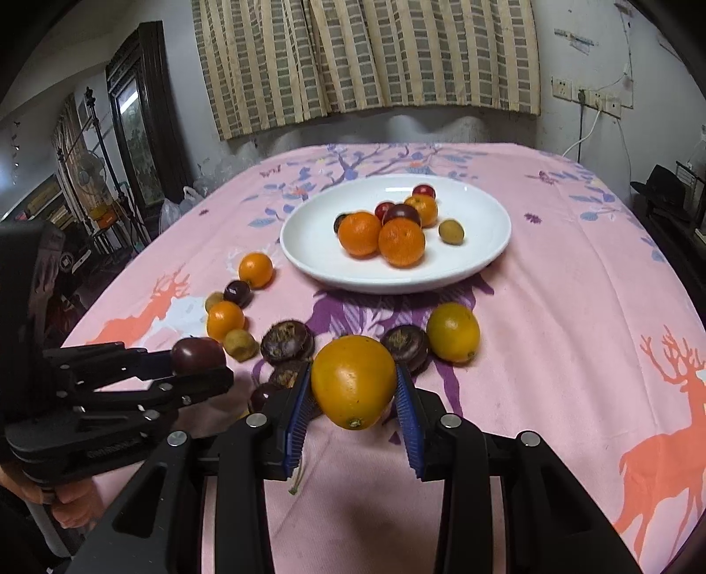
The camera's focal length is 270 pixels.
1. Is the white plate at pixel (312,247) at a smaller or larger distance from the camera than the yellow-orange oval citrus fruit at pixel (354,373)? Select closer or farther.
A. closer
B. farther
B. farther
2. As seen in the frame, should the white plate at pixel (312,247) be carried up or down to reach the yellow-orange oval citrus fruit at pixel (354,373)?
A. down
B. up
A. down
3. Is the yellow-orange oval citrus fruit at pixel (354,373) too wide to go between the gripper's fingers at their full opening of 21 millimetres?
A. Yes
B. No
A. Yes
